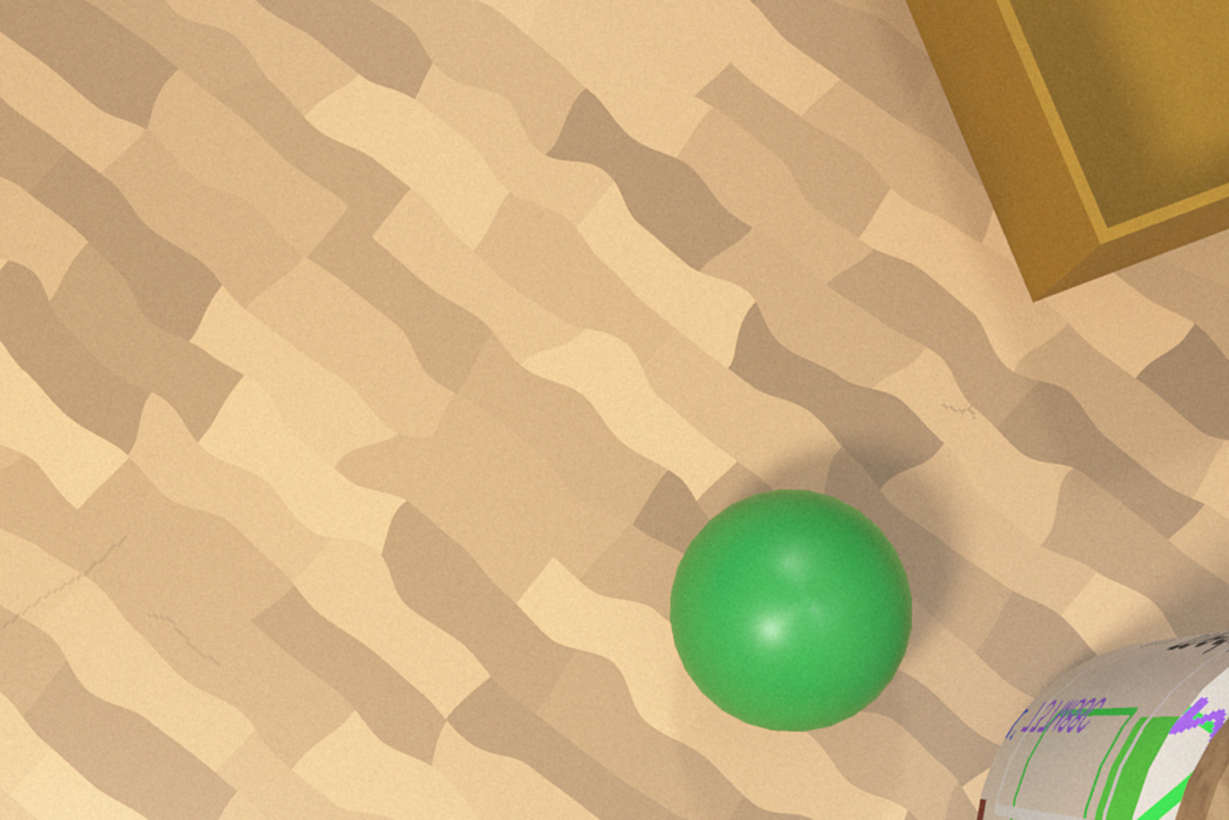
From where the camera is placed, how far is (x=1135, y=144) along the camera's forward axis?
1.180 feet

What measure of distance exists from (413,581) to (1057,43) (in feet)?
0.498

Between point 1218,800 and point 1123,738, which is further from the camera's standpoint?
point 1123,738

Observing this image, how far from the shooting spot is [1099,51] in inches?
14.26

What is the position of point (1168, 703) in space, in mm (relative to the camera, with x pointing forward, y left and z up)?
(263, -73, -39)

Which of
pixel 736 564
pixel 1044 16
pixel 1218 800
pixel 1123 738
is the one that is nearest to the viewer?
pixel 1218 800

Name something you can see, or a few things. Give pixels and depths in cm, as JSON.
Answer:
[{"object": "ball", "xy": [791, 611], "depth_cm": 30.7}]

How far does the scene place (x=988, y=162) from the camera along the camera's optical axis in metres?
0.353

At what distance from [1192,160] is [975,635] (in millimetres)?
95

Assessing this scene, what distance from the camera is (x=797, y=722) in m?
0.317

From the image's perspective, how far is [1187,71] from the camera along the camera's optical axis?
1.188 feet

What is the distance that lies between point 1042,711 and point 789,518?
0.055 metres

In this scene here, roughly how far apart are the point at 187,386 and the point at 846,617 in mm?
124

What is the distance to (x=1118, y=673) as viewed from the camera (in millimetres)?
305

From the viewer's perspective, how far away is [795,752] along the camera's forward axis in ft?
1.126

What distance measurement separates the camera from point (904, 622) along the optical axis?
12.51 inches

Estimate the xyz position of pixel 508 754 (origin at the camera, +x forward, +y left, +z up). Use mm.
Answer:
(341, 18, -59)

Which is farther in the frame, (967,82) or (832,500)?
(967,82)
